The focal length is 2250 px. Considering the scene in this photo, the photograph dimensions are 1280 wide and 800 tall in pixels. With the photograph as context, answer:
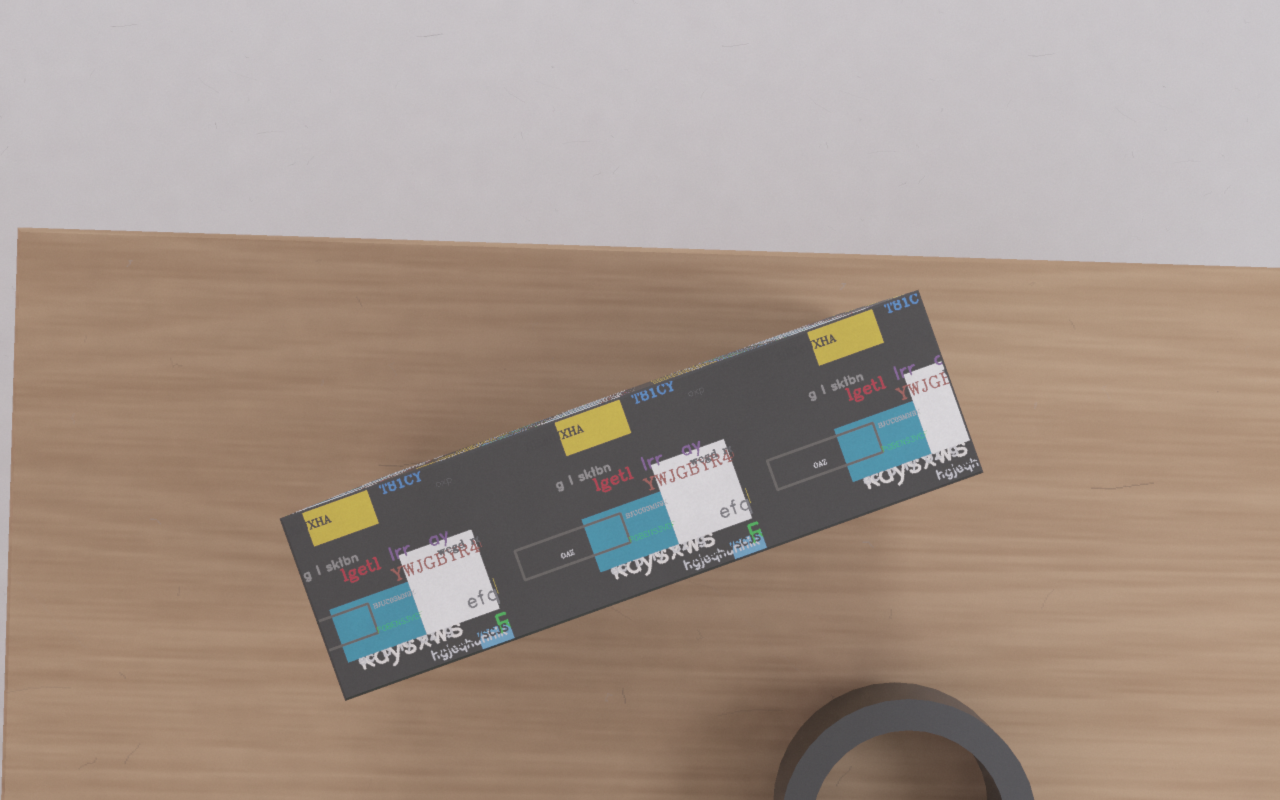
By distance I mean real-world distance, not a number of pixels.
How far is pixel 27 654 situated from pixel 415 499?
1.111 feet

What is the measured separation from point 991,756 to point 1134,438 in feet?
0.483

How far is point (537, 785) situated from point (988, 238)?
822 millimetres

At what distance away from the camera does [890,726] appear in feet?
2.882

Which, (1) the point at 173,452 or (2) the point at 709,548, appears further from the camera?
(1) the point at 173,452

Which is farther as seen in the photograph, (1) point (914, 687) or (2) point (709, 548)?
(1) point (914, 687)

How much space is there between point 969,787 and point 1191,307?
0.713 feet

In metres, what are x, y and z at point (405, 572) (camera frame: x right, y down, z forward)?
(-0.068, 0.050, 0.654)

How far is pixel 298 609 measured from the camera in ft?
3.038

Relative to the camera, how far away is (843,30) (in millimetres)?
1640

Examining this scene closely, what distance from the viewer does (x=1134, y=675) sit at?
926mm

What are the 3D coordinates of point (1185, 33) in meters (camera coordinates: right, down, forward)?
(0.397, -0.267, 1.640)

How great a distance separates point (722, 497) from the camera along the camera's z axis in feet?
2.145

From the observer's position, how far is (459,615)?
654 mm

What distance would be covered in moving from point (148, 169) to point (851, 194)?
1.681ft

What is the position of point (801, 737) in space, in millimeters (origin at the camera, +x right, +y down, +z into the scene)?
(65, 136, 908)

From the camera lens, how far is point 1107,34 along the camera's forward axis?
164.0cm

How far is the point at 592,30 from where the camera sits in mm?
1640

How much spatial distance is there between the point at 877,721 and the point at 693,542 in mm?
252

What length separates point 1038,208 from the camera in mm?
1642

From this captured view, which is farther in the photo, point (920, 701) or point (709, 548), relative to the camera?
point (920, 701)
